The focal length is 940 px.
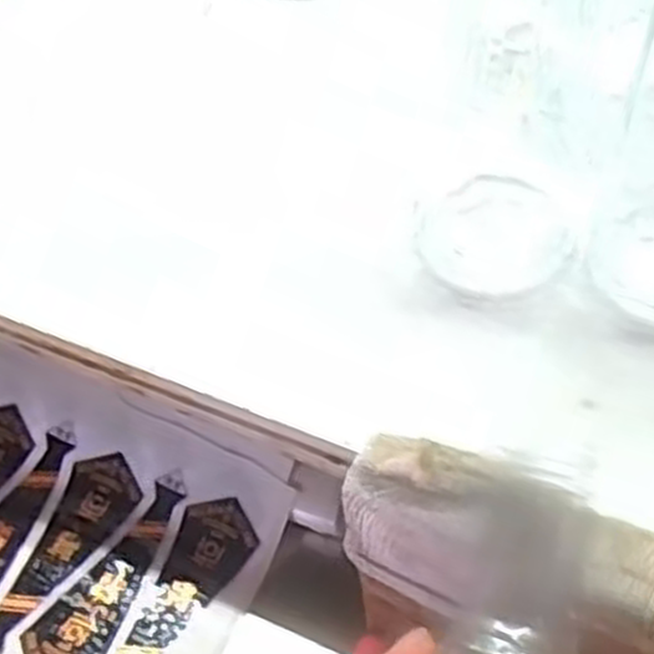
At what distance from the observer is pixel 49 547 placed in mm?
450

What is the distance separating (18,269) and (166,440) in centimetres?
10.7

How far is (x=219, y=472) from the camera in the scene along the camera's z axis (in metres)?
0.45

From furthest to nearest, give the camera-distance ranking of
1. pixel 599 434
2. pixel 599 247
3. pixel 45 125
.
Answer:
pixel 45 125 > pixel 599 247 > pixel 599 434

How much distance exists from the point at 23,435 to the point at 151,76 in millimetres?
187

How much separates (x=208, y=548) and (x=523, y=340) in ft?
0.60

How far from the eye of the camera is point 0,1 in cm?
52.6

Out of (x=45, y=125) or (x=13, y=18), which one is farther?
(x=13, y=18)

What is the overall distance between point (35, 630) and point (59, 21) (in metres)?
0.30

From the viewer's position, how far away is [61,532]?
1.491 ft

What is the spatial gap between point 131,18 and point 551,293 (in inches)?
10.76

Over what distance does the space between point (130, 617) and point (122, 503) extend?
0.06 metres

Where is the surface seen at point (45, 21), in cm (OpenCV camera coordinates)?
(-14.0, -15.2, 50.8)

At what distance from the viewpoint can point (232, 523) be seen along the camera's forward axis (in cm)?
43.7

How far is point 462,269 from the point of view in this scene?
0.37m

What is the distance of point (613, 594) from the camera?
256 millimetres

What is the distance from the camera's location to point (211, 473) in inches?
17.58

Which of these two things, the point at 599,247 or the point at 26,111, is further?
the point at 26,111

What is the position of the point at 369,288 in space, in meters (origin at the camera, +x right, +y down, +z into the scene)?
(0.017, -0.015, 0.376)

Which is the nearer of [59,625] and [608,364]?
[608,364]

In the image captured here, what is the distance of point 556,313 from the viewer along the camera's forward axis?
0.35 m

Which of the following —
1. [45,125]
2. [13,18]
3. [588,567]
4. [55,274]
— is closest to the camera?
[588,567]

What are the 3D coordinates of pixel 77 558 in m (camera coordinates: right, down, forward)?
(-0.116, 0.109, 0.446)
